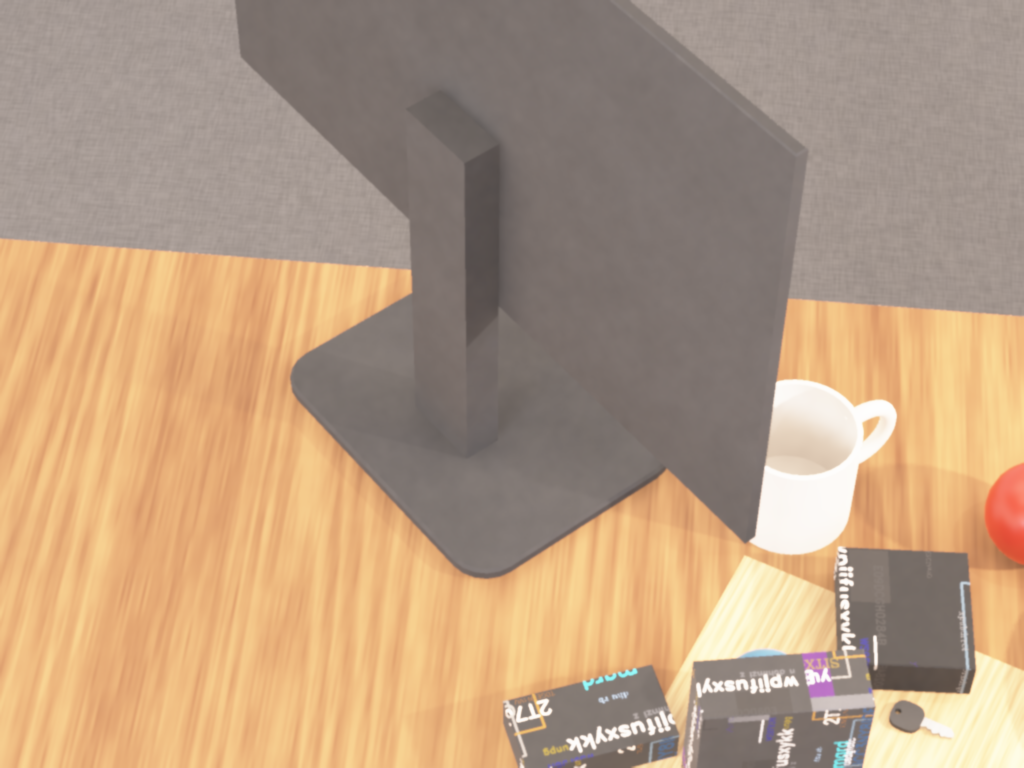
### The monitor seen at column 556, row 229 is how far from the camera? Reply in plain English.
Its depth is about 145 centimetres.

### which one is more distant the spot at pixel column 807, row 725 or the mug seen at column 811, row 448
Reply in plain English.
Farther: the mug seen at column 811, row 448

### Depth estimate for the key seen at column 915, row 720, please. Reply in plain English.
The camera is 153 centimetres from the key seen at column 915, row 720.

### The box seen at column 593, row 723 is how far from the camera? Reply in plain English.
The depth is 150 centimetres.

### Please tell me whether the spot at pixel column 695, row 291 or the spot at pixel column 373, row 257 is farther from the camera. Reply in plain English.
Probably the spot at pixel column 373, row 257.

